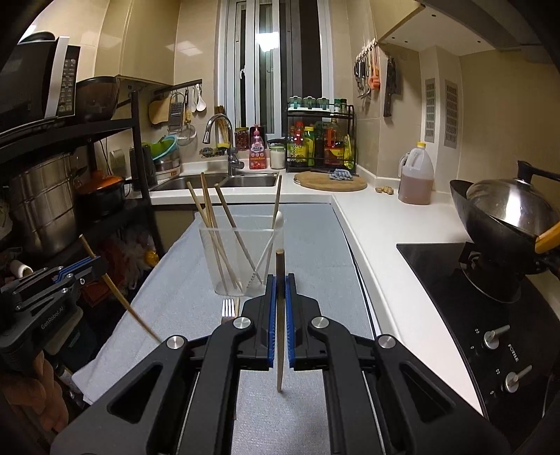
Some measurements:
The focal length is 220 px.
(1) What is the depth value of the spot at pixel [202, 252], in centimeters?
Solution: 54.7 cm.
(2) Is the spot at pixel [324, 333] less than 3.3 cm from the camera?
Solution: No.
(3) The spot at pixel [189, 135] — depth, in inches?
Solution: 49.4 in.
